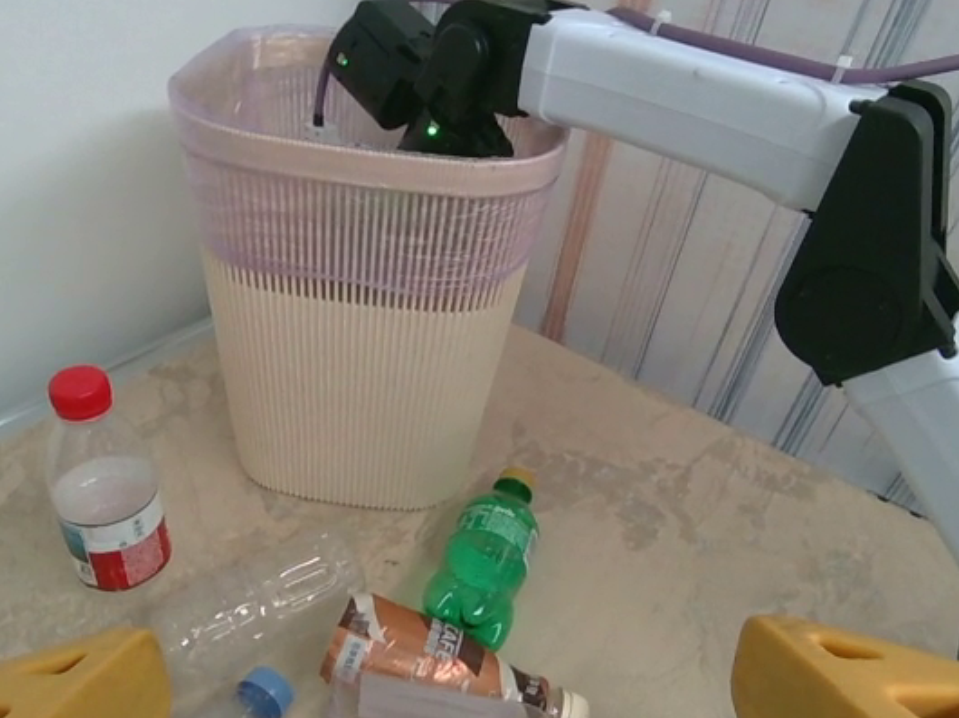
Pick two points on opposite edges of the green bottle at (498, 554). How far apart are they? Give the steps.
Actual size ≈ 5.8 cm
Edges: (452, 533), (527, 568)
Apparent size = √((527 - 452)² + (568 - 533)²) = 83 px
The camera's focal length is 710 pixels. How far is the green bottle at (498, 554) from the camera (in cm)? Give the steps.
Distance = focal length × actual size / apparent size = 710 × 5.8 / 83 = 49.6 cm
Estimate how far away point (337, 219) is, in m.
0.41
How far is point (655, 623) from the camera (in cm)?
52.0
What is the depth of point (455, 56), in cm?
40.5
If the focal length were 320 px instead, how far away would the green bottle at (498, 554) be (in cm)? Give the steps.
Distance = focal length × actual size / apparent size = 320 × 5.8 / 83 = 22.4 cm
